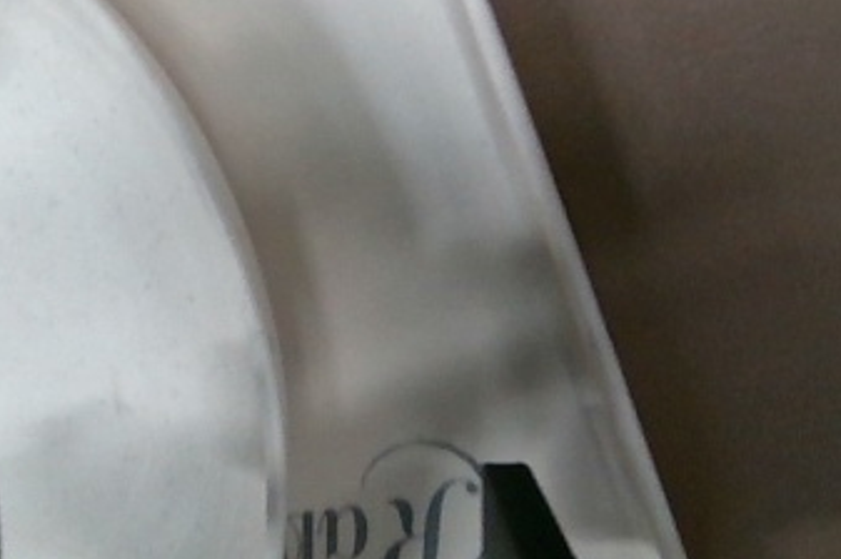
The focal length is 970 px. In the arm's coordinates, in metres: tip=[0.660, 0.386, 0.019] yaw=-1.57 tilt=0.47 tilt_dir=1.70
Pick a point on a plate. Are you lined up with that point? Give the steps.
Plate: pixel (11, 288)
Spot straight below the gripper: (262, 473)
Error right in the image ≈ -0.057 m
Error up in the image ≈ 0.026 m
Image right, in the arm's axes = (cos(yaw), sin(yaw)) = (cos(-1.57), sin(-1.57)) = (0.001, -1.000)
Image up, in the arm's axes = (-sin(yaw), cos(yaw)) = (1.000, 0.001)
Move = error right × image right + error up × image up = -0.057 × (0.001, -1.000) + 0.026 × (1.000, 0.001) = (0.026, 0.057) m
Goal = tip + move = (0.660, 0.386) + (0.026, 0.057) = (0.686, 0.443) m
Length of the move = √(0.026² + 0.057²) = 0.063 m
Lined up (within 0.02 m)? 0.063 ≥ 0.02, so no
